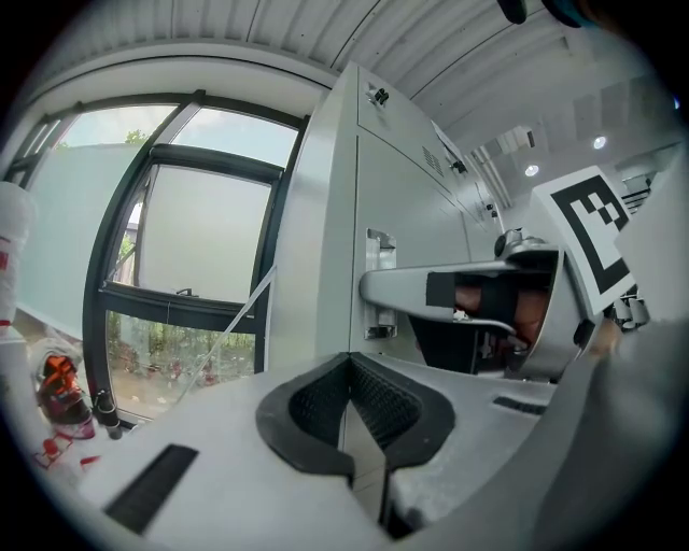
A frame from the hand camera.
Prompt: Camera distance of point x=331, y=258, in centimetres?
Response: About 13.4 cm.

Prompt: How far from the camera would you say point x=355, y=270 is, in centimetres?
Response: About 14.4 cm.

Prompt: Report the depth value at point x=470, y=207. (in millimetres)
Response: About 386 mm.

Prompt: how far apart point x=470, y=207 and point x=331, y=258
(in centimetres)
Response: About 49.0 cm.

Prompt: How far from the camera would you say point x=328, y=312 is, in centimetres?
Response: About 12.5 cm.

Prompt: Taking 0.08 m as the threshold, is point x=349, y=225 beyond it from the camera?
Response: Yes.

